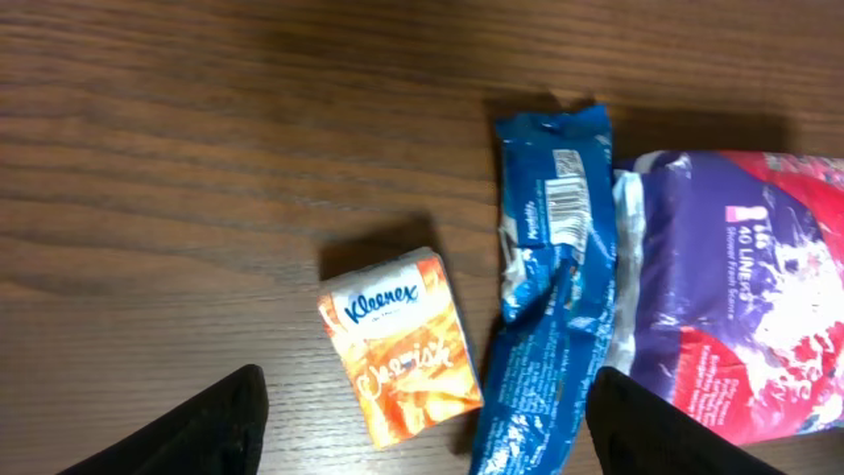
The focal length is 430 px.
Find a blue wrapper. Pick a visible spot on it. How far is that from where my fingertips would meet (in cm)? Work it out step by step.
Where the fingertips would meet: pixel (421, 389), depth ≈ 9.5 cm
Blue wrapper: pixel (558, 213), depth ≈ 18.0 cm
Forward = object depth − fingertip depth = 18.0 − 9.5 = 8.5 cm
Right of the fingertips ≈ 5.7 cm
Down from the fingertips ≈ -4.4 cm
Straight-line distance = √(forward² + right² + down²) = √(8.5² + 5.7² + (-4.4)²) = 11.1 cm
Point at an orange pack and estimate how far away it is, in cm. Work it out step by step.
Location: (388, 310)
Edges: (345, 367), (460, 328)
Size in the image = √((460 − 345)² + (367 − 328)²) = 121 px
Actual size ≈ 5.0 cm
Depth = focal length × actual size / size in the image = 430 × 5.0 / 121 = 17.8 cm
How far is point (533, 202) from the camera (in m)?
0.180
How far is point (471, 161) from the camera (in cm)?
20.4
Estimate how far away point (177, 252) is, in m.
0.180
